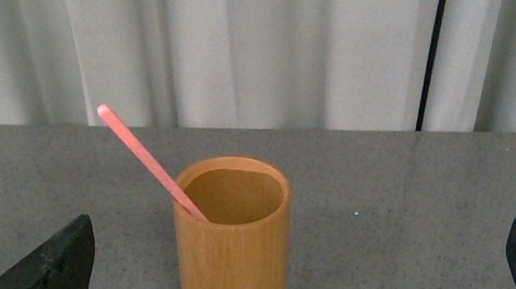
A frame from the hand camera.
Q1. how far ahead along the gripper direction is the cup
Report lengths in millimeters. A rough figure will do. Just the number.
A1. 156

Q2. In the wrist camera image, what side-to-side and up-down translation aligns the tool tip with the cup, in millimeters? A rough figure will do. Just the number. Use signs: + is right and up.
A2. [-19, -167]

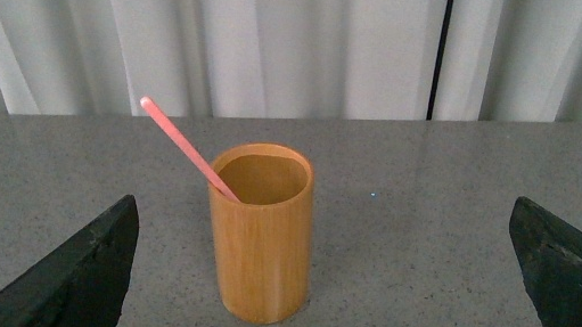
Q3. how far ahead along the gripper direction is the cup
Report lengths in millimeters. A rough figure will do. Just the number.
A3. 156

Q4. In the wrist camera image, what side-to-side and up-down translation aligns the tool tip with the cup, in millimeters? A rough figure will do. Just the number. Count right and up as positive.
A4. [-21, -166]

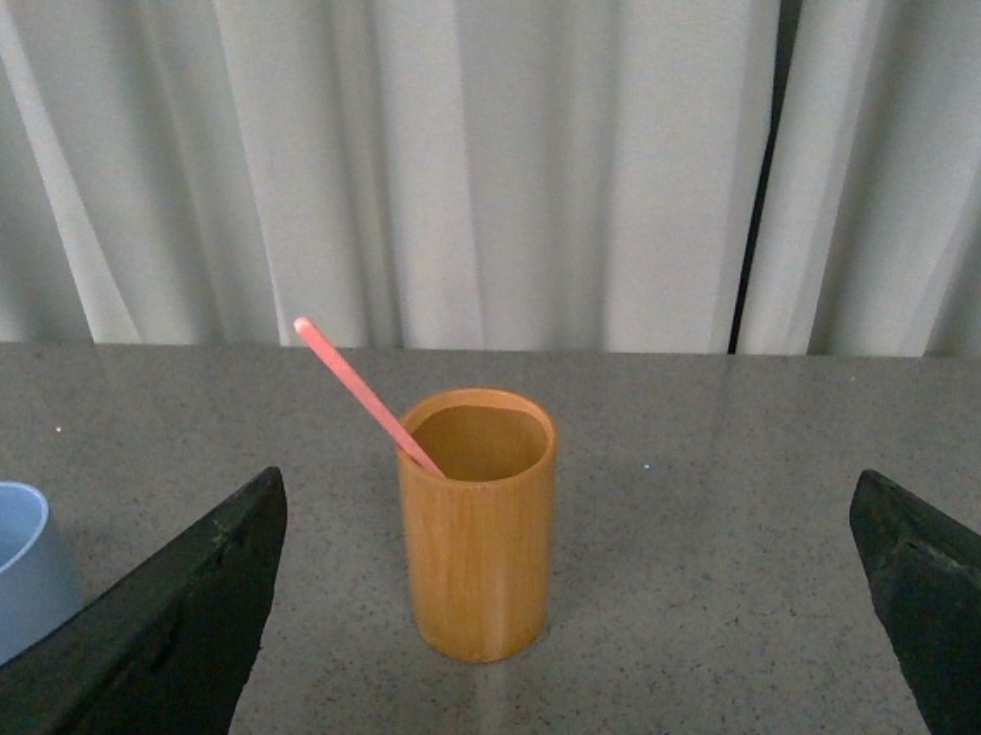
Q5. how far ahead along the gripper direction is the light blue cup
Report lengths in millimeters. A rough figure will do. Just the number.
A5. 133

Q6. In the wrist camera image, what side-to-side and up-down translation aligns the tool tip with the light blue cup, in millimeters? A rough figure will do. Just the number. Positive means right and up.
A6. [-227, -179]

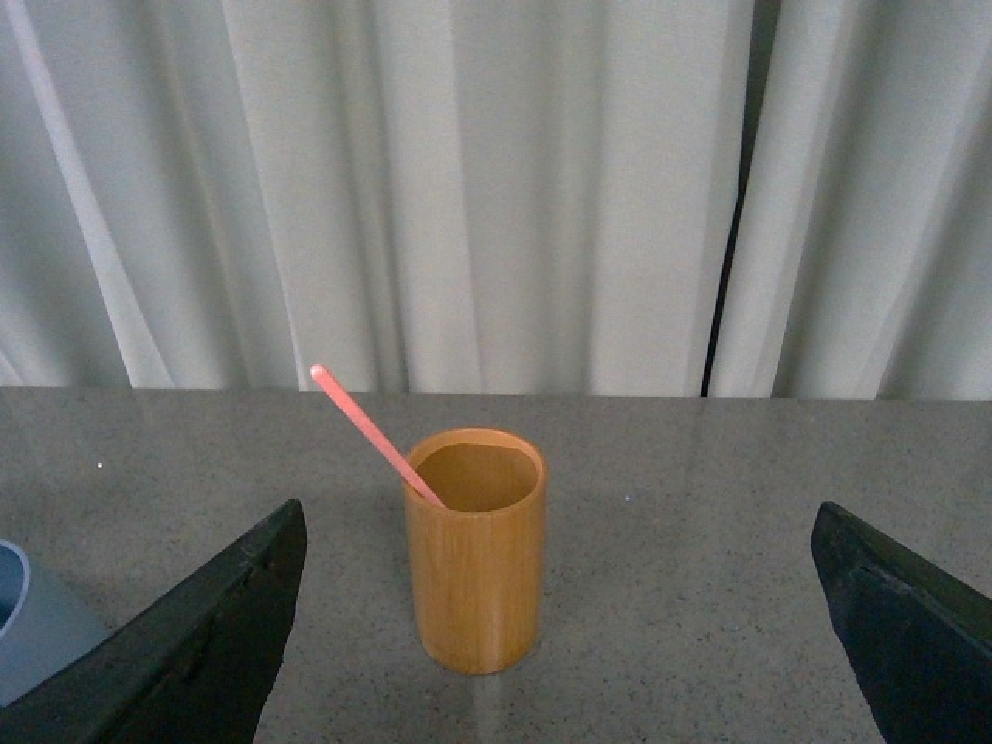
Q7. how far ahead along the gripper direction is the light blue cup
Report lengths in millimeters. A rough figure will do. Just the number.
A7. 126

Q8. In the wrist camera image, what side-to-side and up-down translation aligns the tool tip with the light blue cup, in millimeters? A rough figure will do. Just the number. Count right and up as positive.
A8. [-232, -191]

